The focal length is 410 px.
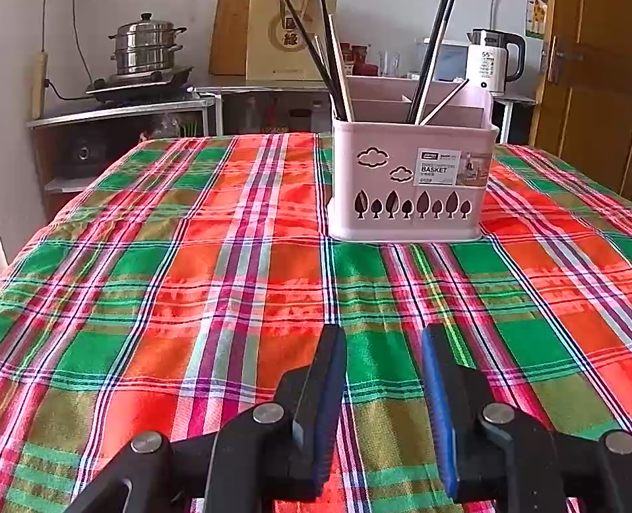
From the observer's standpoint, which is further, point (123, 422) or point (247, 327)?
point (247, 327)

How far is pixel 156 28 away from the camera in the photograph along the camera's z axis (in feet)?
3.911

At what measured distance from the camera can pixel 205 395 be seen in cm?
21.1

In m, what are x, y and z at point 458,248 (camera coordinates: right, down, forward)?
(0.127, -0.006, 0.348)

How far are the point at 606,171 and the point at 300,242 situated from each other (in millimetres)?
1755

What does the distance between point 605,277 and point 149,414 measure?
371mm

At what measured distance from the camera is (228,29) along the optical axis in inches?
56.30

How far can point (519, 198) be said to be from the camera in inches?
17.85

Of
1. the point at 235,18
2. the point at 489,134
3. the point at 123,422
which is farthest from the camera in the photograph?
the point at 235,18

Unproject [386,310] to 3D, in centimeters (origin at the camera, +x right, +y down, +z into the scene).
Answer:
(4.8, 3.8, 27.9)

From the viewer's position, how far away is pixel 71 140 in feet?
4.299

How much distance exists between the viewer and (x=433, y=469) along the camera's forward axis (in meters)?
0.170

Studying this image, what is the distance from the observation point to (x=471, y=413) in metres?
0.075

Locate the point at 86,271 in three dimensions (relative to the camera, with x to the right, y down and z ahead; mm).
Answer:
(-204, 16, 316)

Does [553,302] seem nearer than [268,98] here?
Yes

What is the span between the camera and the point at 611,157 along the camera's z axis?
1.425 meters

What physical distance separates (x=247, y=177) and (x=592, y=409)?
1.470 feet

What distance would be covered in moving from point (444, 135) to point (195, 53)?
1.538 metres

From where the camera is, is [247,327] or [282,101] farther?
[282,101]

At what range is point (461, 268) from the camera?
0.323m

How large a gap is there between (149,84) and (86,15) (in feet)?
2.368

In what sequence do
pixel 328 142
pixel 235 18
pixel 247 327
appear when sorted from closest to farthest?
pixel 247 327 < pixel 328 142 < pixel 235 18

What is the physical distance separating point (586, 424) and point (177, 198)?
17.36 inches
